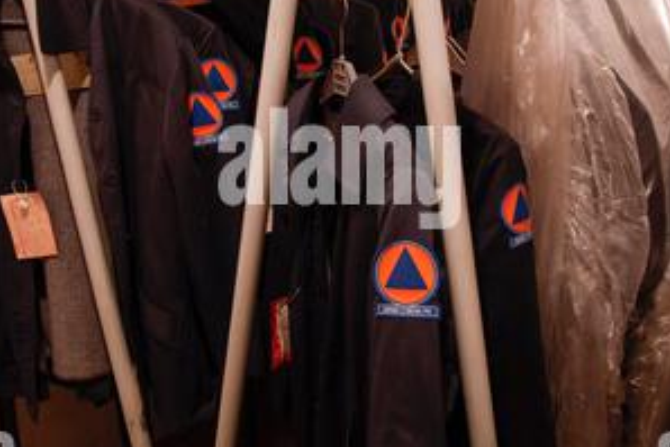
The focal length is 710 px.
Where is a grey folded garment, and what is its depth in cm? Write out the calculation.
Location: (68, 263)
Edge pixels: (43, 97), (77, 378)
Size in the image = sqrt((77 - 43)**2 + (378 - 97)**2) = 283 px
Actual size ~ 49.2 cm
Distance from the camera = focal length * actual size / size in the image = 710 * 49.2 / 283 = 123.4 cm
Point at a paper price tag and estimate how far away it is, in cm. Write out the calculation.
Location: (30, 225)
Edge pixels: (14, 194), (43, 257)
Size in the image = sqrt((43 - 14)**2 + (257 - 194)**2) = 69 px
Actual size ~ 11.7 cm
Distance from the camera = focal length * actual size / size in the image = 710 * 11.7 / 69 = 120.4 cm
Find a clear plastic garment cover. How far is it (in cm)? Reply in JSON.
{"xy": [590, 151], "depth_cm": 119.9}
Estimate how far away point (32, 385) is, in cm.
123.1
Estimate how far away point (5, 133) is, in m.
1.204
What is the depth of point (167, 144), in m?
1.157
